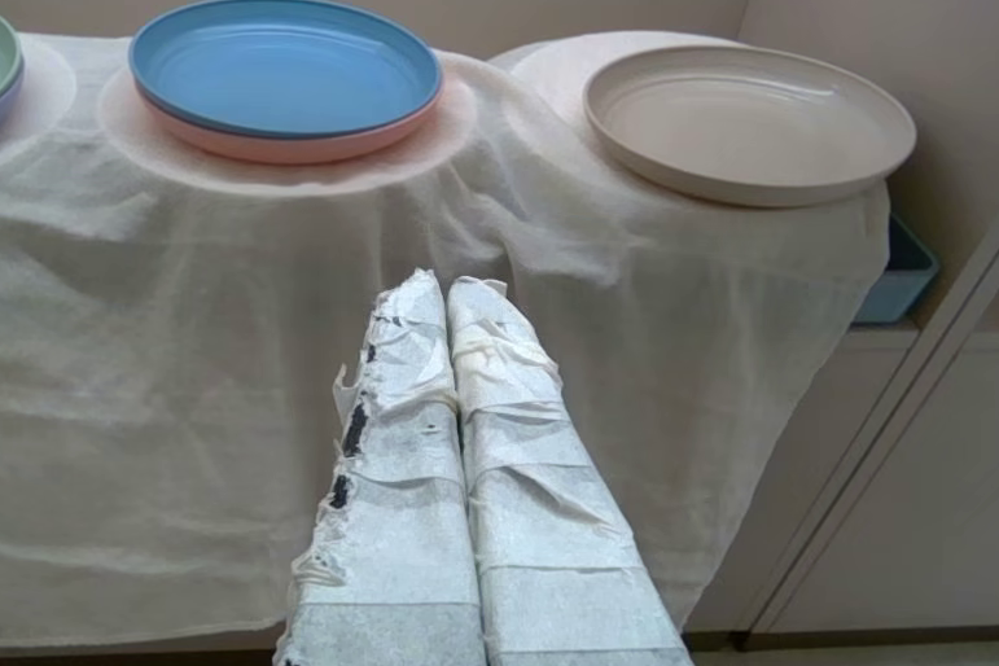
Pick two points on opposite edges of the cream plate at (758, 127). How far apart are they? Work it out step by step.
Physical size ~ 19.6 cm
Edges: (581, 105), (914, 148)
Apparent size = sqrt((914 - 581)**2 + (148 - 105)**2) = 336 px
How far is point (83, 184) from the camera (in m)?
0.477
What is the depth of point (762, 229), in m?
0.483
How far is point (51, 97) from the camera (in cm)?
53.3
